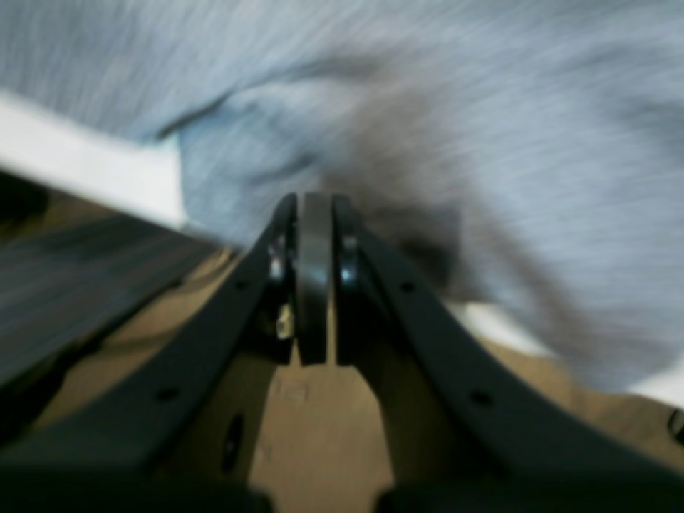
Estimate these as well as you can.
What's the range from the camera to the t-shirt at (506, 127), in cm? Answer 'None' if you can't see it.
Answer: 13.5
